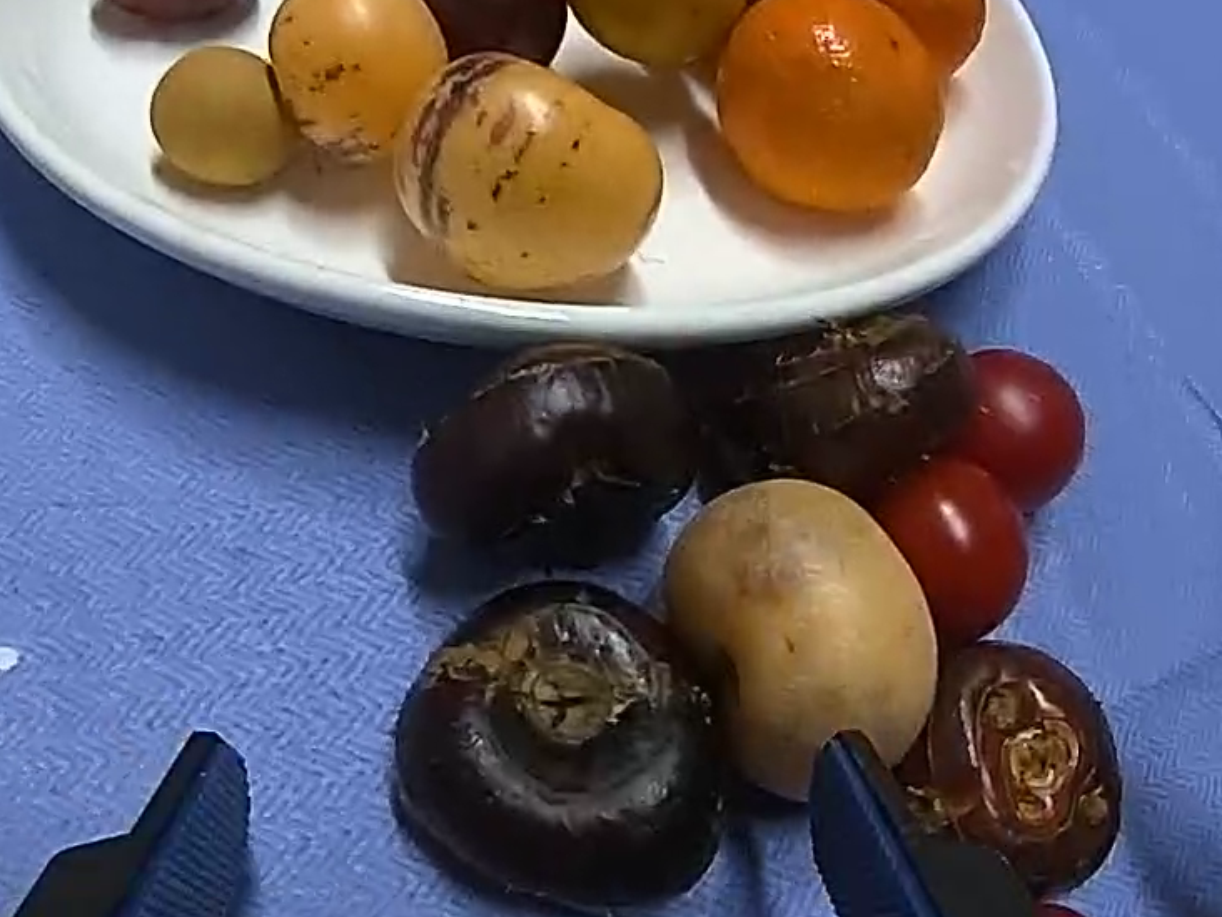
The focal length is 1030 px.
**Question:** Please work out how wide the dark round fruit seen at (563,744) is. Answer in meters.
**Answer:** 0.044

**Question:** Work out whether the white plate or the pale yellow fruit seen at (800,630) is the more distant one.
**Answer:** white plate

**Question:** Looking at this photo, what's the depth of the blue tablecloth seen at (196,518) (meters)?
**Answer:** 0.161

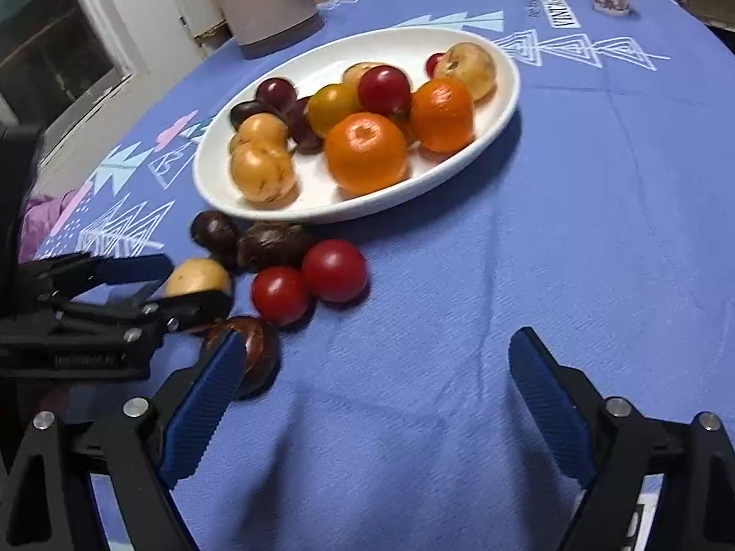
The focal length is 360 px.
**Question:** Please work out how wide one of the loose fruits is. Answer in meters.
**Answer:** 0.032

**Question:** Looking at this photo, what's the depth of the loose fruits (meters)?
**Answer:** 0.166

